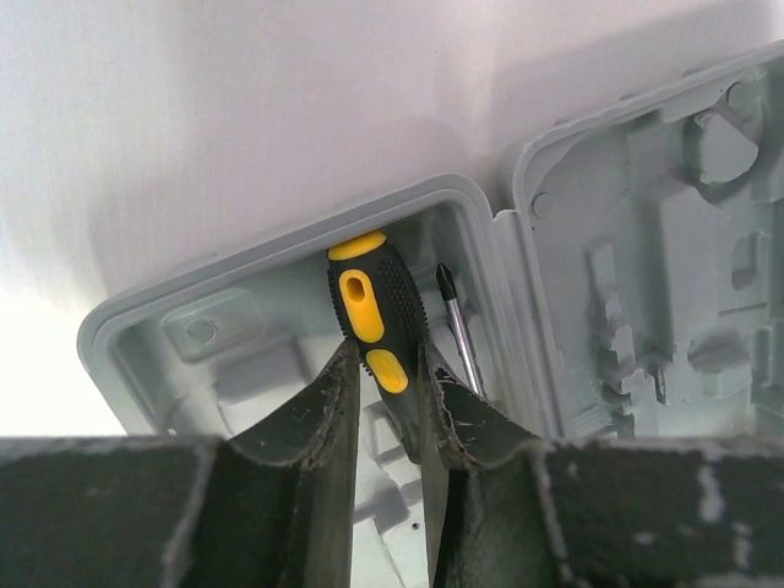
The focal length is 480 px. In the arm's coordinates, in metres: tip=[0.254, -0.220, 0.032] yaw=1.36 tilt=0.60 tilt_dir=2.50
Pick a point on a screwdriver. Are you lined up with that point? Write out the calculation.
Screwdriver: pixel (380, 309)
Where the gripper would land if lowered vertically: (388, 354)
Gap right in the image ≈ -0.004 m
Gap up in the image ≈ 0.020 m
Image right, in the arm's axes = (cos(yaw), sin(yaw)) = (cos(1.36), sin(1.36)) = (0.209, 0.978)
Image up, in the arm's axes = (-sin(yaw), cos(yaw)) = (-0.978, 0.209)
Move = gap right · image right + gap up · image up = -0.004 · (0.209, 0.978) + 0.020 · (-0.978, 0.209) = (-0.020, 0.000) m
Target = tip + move = (0.254, -0.220) + (-0.020, 0.000) = (0.234, -0.220) m
Distance to move = √((-0.020)² + 0.000²) = 0.02000 m
Lined up (within 0.02 m)? 0.02000 ≥ 0.02, so no
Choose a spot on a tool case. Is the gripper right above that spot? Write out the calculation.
Tool case: pixel (619, 275)
Where the gripper would land if lowered vertically: (388, 354)
Gap right in the image ≈ 0.094 m
Gap up in the image ≈ 0.014 m
Image right, in the arm's axes = (cos(yaw), sin(yaw)) = (cos(1.36), sin(1.36)) = (0.209, 0.978)
Image up, in the arm's axes = (-sin(yaw), cos(yaw)) = (-0.978, 0.209)
Move = gap right · image right + gap up · image up = 0.094 · (0.209, 0.978) + 0.014 · (-0.978, 0.209) = (0.006, 0.095) m
Target = tip + move = (0.254, -0.220) + (0.006, 0.095) = (0.260, -0.125) m
Distance to move = √(0.006² + 0.095²) = 0.095 m
Lined up (within 0.02 m)? 0.095 ≥ 0.02, so no
